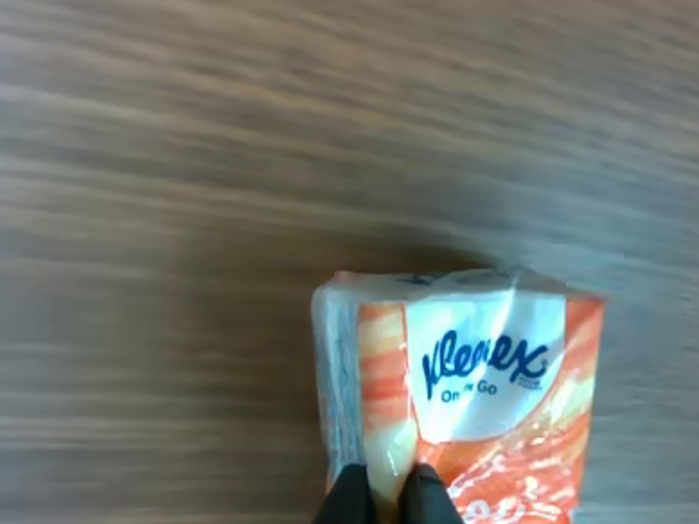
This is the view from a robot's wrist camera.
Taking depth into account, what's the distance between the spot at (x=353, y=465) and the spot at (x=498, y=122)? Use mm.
Best guess: 72 mm.
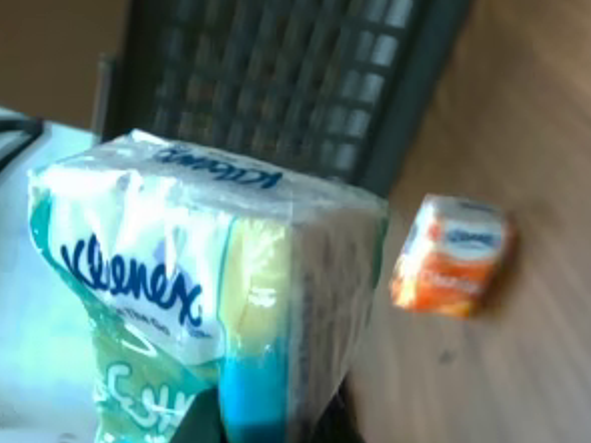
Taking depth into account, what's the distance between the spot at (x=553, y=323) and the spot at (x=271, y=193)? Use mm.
Best guess: 285 mm.
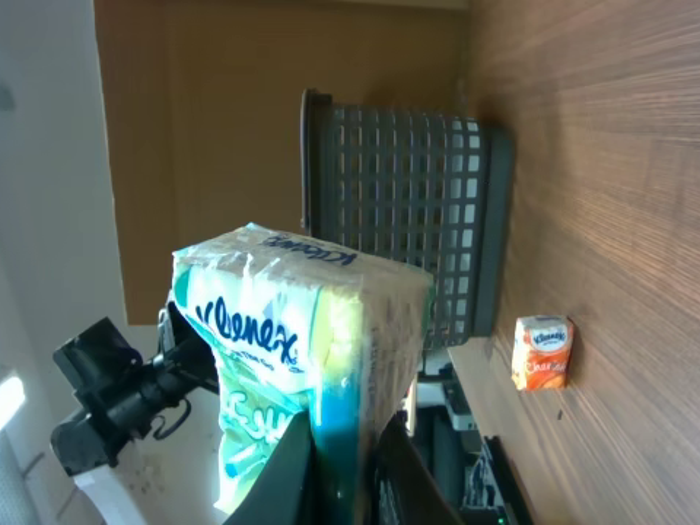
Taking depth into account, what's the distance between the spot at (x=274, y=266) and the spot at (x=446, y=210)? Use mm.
Best guess: 590 mm.
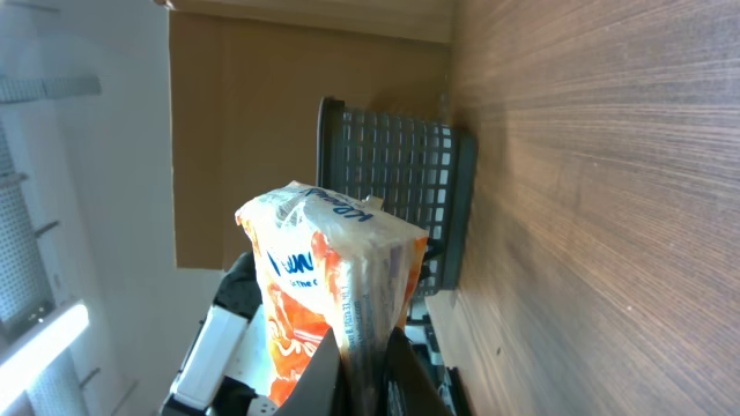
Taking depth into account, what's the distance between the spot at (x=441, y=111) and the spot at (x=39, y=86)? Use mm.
Best guess: 2606 mm.
